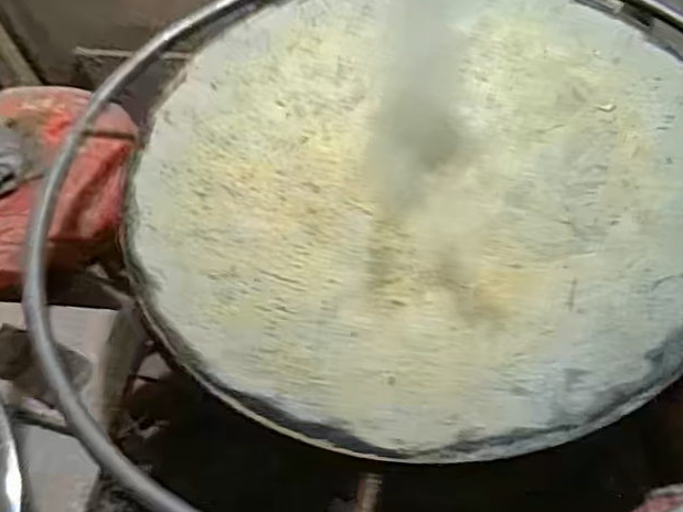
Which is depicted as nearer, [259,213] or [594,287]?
[594,287]

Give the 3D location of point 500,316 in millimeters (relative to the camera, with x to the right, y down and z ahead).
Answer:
(143, 54, 551)

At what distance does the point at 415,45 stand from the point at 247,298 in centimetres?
36.4

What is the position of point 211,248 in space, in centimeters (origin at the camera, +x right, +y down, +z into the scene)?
(-11.7, -0.6, 63.4)

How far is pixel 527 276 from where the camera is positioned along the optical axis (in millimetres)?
568

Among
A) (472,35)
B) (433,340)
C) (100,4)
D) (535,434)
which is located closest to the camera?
(535,434)

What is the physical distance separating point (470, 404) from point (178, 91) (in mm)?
485

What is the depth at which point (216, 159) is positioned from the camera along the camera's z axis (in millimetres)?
698

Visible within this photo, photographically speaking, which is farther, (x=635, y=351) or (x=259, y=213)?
(x=259, y=213)

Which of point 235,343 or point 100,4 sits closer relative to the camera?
point 235,343

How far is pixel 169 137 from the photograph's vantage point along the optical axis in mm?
720

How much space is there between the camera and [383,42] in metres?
0.77

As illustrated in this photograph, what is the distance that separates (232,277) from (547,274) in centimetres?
29.2

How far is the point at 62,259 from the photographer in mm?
908

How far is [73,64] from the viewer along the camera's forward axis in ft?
4.39

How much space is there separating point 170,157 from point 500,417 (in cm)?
43.1

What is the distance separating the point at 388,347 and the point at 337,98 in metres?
0.31

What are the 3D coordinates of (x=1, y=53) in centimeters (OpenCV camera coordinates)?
(-59.3, -36.2, 127.4)

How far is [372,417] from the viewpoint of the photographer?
0.52 m

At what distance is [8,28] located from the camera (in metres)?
1.28

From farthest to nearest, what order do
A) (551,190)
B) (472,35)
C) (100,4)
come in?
(100,4), (472,35), (551,190)

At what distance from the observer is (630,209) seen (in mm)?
594

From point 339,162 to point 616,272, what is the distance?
0.983 feet
